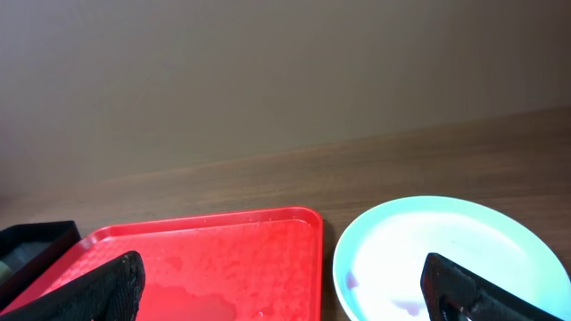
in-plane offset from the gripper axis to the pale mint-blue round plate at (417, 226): 15.0 centimetres to the right and 13.3 centimetres down
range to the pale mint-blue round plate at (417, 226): 32.5 centimetres
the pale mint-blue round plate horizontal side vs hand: Right
